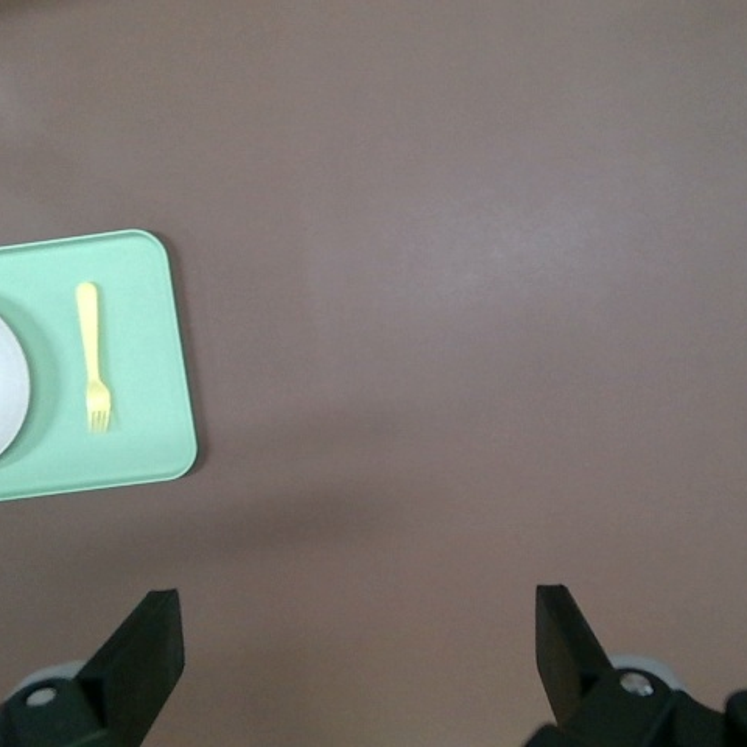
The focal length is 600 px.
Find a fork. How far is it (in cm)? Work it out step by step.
Location: (91, 355)
Endpoints: (87, 282), (101, 432)
Apparent size = √((101 - 87)² + (432 - 282)²) = 151 px
Real size ≈ 16.0 cm
Distance = focal length · real size / apparent size = 600 · 16.0 / 151 = 63.6 cm
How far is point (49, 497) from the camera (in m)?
0.652
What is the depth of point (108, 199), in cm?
62.5
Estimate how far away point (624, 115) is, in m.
0.614
